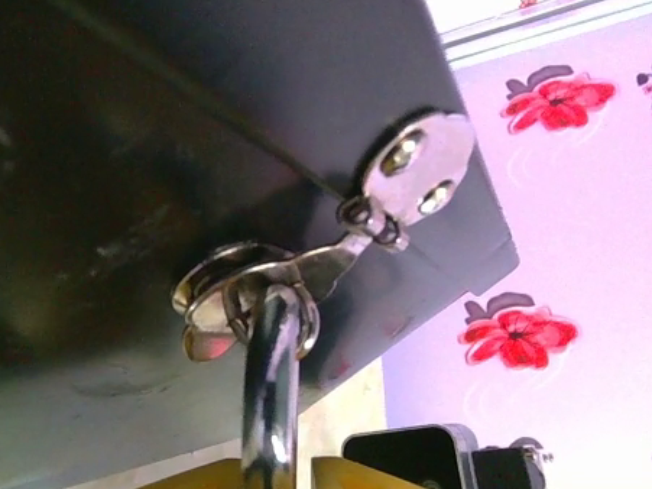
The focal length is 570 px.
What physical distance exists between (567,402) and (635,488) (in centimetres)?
9.5

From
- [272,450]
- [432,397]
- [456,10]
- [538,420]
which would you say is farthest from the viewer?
[456,10]

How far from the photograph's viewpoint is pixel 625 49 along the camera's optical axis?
0.685 metres

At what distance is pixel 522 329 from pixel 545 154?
0.672 feet

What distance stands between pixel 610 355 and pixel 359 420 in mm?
281

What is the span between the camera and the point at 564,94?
696 millimetres

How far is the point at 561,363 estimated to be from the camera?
61.5 cm

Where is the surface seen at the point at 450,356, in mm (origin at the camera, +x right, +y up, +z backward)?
(140, -128, -654)

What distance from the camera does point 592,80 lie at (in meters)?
0.690

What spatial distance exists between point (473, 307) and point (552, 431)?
15.3 cm

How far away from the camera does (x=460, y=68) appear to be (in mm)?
751

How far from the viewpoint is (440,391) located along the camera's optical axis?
0.647 metres

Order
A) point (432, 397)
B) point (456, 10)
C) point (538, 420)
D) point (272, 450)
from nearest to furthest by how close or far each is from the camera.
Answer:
1. point (272, 450)
2. point (538, 420)
3. point (432, 397)
4. point (456, 10)

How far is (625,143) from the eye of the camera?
658mm

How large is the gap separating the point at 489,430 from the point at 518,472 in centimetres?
47.0

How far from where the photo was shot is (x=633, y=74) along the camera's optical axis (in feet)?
2.215

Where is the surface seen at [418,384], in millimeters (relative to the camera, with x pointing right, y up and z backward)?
(105, -161, -657)

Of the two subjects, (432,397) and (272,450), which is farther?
(432,397)

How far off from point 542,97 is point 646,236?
0.656 ft

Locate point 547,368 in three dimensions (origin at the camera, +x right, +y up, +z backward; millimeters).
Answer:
(233, -132, -618)

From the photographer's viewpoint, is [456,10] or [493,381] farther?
[456,10]

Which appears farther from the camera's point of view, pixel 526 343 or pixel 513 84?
pixel 513 84

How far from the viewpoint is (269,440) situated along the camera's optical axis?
63mm
